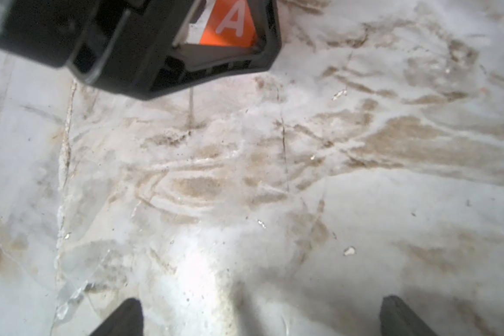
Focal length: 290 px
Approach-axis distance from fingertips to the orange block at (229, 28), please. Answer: Something like 0.099 m.
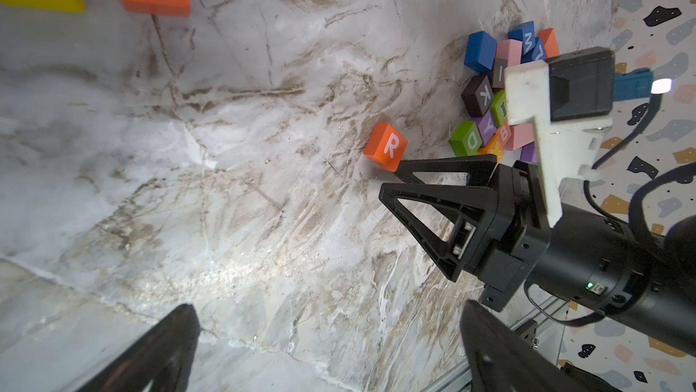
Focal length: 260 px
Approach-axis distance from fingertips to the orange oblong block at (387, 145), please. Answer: Something like 0.140 m.
